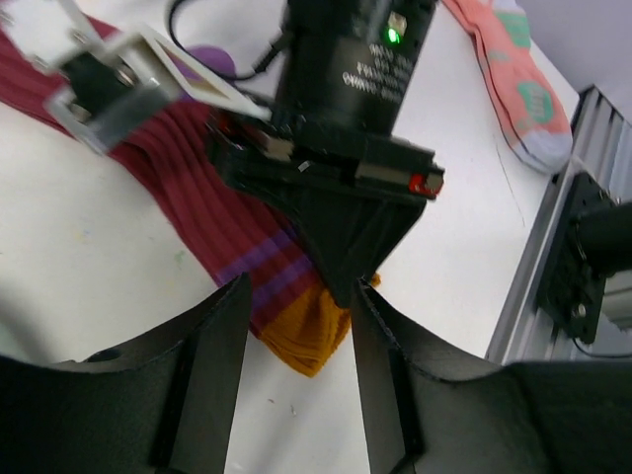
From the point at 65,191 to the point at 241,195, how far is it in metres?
0.093

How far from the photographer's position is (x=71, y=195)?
199 millimetres

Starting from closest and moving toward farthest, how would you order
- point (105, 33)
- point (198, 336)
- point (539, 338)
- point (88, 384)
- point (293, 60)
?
point (88, 384) < point (198, 336) < point (293, 60) < point (105, 33) < point (539, 338)

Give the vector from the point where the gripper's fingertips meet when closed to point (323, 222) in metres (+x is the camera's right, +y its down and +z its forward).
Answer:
(0.010, -0.026, 0.035)

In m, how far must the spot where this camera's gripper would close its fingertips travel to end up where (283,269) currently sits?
0.080

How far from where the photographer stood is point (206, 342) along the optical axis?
92 millimetres

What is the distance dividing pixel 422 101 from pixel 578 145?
24.6cm

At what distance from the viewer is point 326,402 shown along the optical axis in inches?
9.01

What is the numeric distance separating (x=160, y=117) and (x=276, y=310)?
0.438 feet

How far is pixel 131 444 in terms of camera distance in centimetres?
6.1

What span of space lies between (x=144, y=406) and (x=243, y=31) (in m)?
0.290

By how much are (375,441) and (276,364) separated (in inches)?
5.45

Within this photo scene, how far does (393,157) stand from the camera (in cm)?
16.2

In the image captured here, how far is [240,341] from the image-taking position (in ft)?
0.434

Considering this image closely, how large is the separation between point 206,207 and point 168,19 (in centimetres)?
13.8

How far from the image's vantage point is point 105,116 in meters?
0.129

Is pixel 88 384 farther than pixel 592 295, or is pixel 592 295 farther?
pixel 592 295

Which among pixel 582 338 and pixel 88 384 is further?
pixel 582 338

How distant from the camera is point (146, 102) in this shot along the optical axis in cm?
13.2

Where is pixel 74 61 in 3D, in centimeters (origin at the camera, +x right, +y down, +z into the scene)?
(-7.5, -5.6, 11.9)

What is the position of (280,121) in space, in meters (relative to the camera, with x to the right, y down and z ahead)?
(-0.012, -0.040, 0.132)

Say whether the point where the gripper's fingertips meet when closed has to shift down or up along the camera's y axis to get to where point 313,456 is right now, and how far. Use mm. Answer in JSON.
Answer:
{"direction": "down", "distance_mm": 105}

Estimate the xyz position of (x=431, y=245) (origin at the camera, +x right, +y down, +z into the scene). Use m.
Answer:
(0.092, 0.005, 0.306)

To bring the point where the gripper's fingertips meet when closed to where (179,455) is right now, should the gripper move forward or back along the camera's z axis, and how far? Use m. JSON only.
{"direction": "back", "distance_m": 0.072}

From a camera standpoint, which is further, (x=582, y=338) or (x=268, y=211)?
(x=582, y=338)

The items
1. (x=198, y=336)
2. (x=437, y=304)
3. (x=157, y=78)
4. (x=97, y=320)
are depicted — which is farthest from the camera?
(x=437, y=304)

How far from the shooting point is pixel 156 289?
20.5 cm
